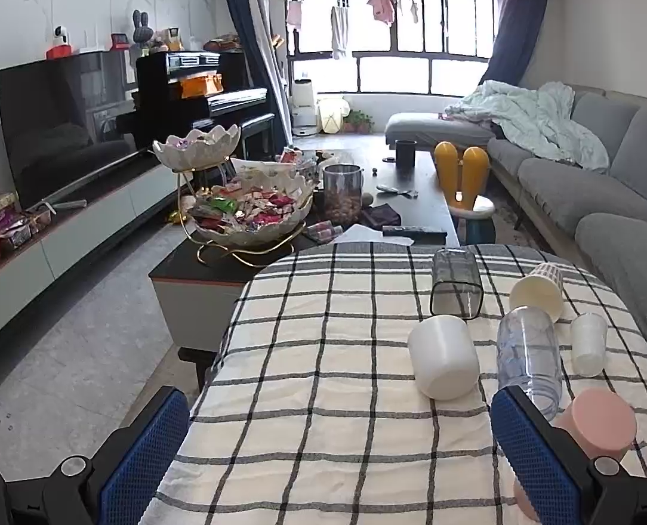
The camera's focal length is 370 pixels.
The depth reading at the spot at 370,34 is 12.9 feet.
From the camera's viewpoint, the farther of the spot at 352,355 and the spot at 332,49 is the spot at 332,49.
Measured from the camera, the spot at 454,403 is 1.1 feet away.
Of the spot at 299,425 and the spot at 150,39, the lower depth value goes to the spot at 299,425.
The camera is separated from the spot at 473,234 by 4.8 feet.
